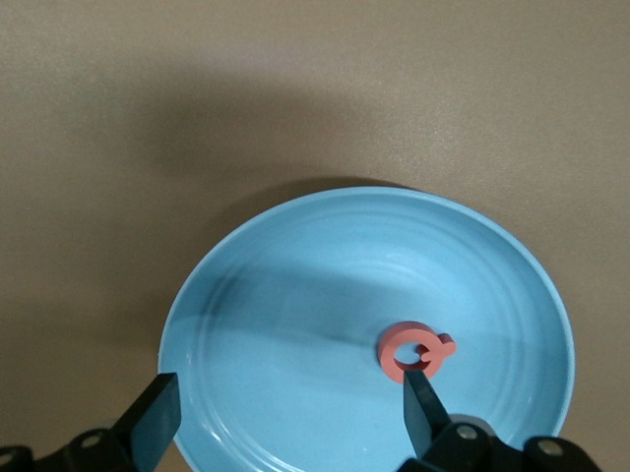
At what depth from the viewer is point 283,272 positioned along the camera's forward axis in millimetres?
186

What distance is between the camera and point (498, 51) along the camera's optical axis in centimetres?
16.6

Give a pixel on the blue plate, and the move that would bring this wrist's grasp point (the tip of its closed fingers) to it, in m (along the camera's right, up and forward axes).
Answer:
(295, 295), offset (0.000, 0.031, 0.026)

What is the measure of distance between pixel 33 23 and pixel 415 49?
0.546ft

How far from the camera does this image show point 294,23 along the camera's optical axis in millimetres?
163

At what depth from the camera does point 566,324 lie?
0.168m

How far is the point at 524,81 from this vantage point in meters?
0.168

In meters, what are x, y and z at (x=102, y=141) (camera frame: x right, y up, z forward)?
(-0.100, 0.045, 0.177)

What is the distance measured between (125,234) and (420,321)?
154 mm

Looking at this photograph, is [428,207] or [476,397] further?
[476,397]

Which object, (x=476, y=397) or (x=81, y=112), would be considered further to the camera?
(x=476, y=397)

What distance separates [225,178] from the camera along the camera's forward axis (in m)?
0.181

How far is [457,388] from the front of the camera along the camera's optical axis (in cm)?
20.1

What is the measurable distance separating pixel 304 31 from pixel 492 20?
0.266 ft

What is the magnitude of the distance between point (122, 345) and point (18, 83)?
0.136 meters

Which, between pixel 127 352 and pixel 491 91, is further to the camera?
pixel 127 352

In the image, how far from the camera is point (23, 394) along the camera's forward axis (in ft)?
0.699

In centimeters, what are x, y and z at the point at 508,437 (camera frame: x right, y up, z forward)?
(10.0, -10.4, 19.7)
